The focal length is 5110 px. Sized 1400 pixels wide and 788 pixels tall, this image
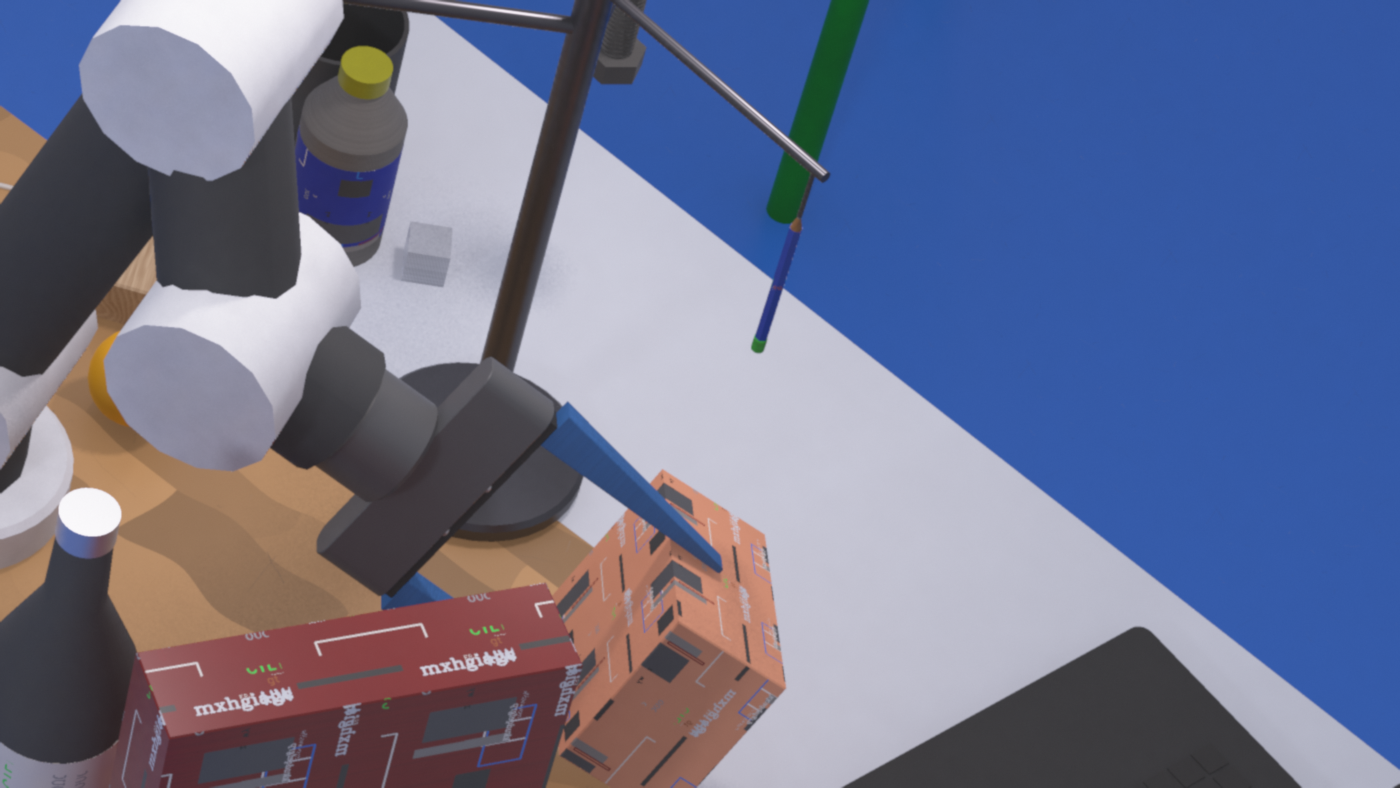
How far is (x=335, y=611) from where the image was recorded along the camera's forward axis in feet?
9.324

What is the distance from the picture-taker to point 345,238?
299.5cm

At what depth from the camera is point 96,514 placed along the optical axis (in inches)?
96.86

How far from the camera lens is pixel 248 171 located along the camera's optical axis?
2.526m

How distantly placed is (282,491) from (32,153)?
28.7 centimetres

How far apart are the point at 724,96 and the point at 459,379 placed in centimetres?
40.5

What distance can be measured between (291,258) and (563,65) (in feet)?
0.707

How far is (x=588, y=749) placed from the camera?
263.8 centimetres

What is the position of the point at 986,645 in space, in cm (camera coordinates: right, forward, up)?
(16.4, 292.4, -14.4)

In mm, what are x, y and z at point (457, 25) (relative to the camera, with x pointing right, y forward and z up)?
(-194, 4086, 295)

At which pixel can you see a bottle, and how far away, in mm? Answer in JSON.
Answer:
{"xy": [351, 152], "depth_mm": 2942}

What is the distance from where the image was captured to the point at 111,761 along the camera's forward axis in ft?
8.439

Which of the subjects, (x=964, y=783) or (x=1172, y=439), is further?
(x=1172, y=439)

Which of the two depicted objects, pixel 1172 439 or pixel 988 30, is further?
pixel 988 30

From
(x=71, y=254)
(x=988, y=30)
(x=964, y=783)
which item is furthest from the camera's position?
(x=988, y=30)

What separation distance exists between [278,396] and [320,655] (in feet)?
0.536

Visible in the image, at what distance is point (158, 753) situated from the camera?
2.410 metres

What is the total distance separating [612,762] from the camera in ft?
8.671

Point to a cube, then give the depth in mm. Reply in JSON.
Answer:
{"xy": [427, 254], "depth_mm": 3002}
